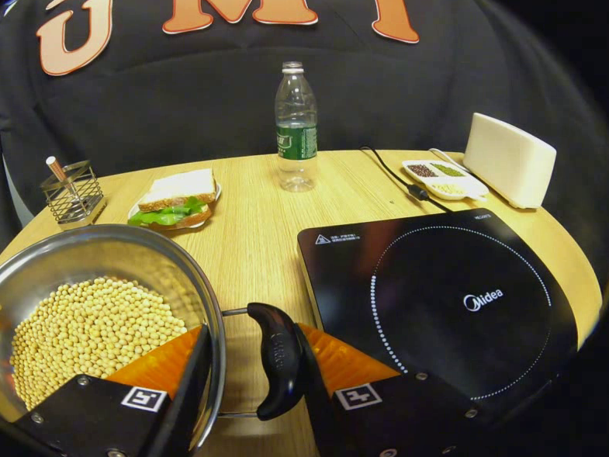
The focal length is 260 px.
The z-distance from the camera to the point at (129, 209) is 34 cm.
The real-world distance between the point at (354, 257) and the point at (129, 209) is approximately 37 cm.
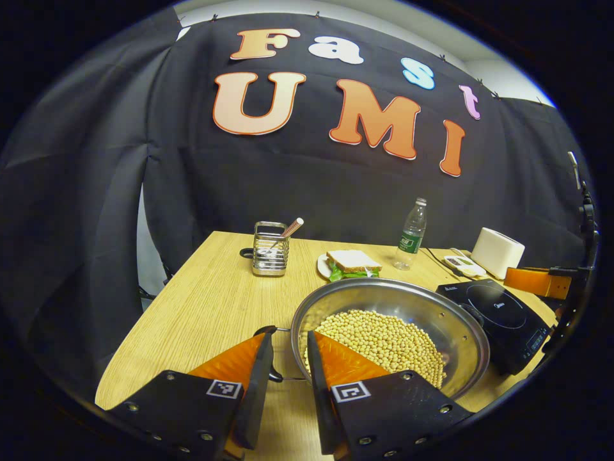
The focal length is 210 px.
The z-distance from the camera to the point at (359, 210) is 74 cm.
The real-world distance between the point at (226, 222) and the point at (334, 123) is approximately 57 cm.
